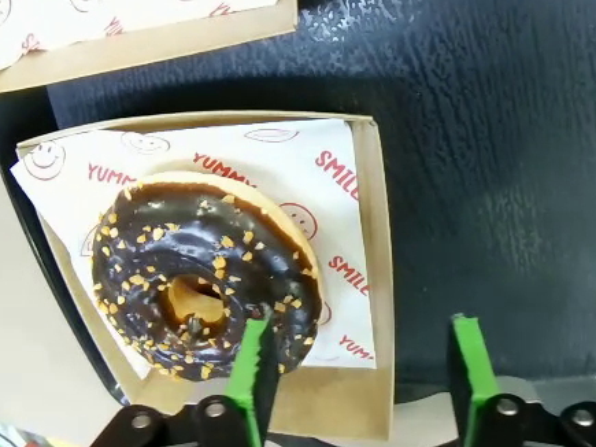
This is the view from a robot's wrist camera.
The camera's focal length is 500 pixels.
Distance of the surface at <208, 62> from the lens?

16.4cm

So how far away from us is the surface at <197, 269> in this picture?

14.6cm

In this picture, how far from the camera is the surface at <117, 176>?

15.4cm

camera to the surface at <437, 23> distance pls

14.0cm

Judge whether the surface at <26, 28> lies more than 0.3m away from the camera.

no

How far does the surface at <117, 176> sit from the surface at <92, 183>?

1.1cm

